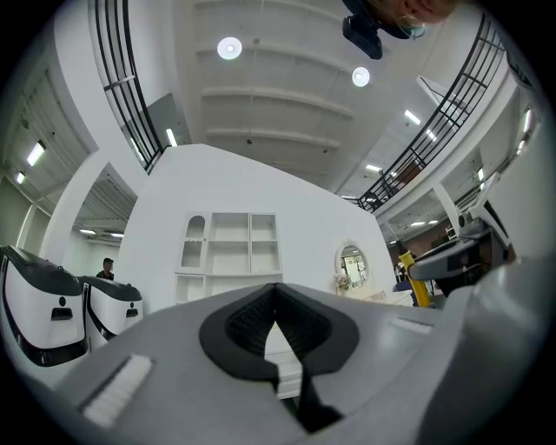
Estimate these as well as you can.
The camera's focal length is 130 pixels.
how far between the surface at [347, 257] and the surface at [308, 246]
Approximately 578 millimetres.
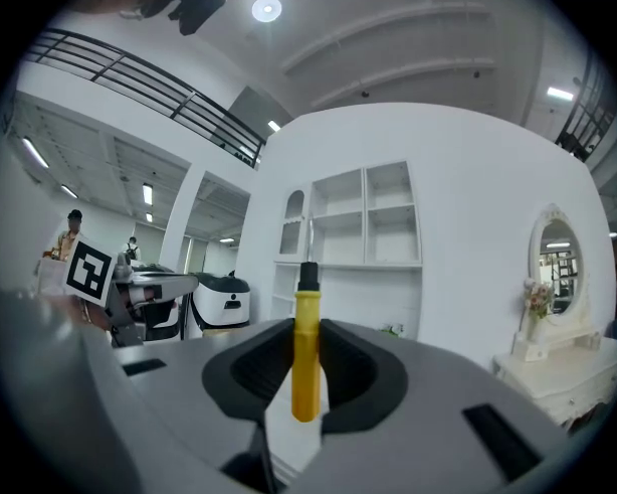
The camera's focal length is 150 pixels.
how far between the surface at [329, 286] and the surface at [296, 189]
Approximately 814 millimetres.
